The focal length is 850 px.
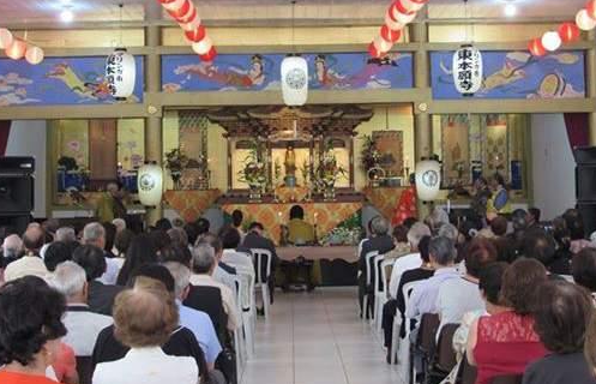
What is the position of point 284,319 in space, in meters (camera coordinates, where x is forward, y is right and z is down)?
(8.77, -0.14, 1.31)

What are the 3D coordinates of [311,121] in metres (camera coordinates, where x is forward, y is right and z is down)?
(14.33, 0.22, -1.18)

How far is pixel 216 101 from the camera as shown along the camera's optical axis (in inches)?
464

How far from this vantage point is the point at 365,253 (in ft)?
28.2

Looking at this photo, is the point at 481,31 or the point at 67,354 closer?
the point at 67,354

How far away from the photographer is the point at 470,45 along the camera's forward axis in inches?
407

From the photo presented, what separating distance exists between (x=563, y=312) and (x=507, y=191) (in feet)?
33.6

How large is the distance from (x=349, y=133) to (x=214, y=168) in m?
2.44

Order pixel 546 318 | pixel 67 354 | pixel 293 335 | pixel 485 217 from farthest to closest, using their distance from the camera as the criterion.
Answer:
pixel 485 217 > pixel 293 335 > pixel 67 354 > pixel 546 318

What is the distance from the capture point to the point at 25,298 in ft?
7.46

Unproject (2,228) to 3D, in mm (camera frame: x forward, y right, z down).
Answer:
(9521, -3274, 406)

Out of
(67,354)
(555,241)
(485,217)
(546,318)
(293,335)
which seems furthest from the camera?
(485,217)

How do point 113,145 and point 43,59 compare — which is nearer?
point 43,59

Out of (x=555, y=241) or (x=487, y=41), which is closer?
(x=555, y=241)

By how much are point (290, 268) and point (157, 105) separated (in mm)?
2921

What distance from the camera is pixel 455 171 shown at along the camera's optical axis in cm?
1486

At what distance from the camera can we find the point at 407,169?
14.8 meters

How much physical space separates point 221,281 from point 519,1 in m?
7.20

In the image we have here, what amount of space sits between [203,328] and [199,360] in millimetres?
501

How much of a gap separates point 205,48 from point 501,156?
643cm

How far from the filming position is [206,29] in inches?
480

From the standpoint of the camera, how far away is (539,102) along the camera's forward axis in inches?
465

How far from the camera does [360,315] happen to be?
353 inches
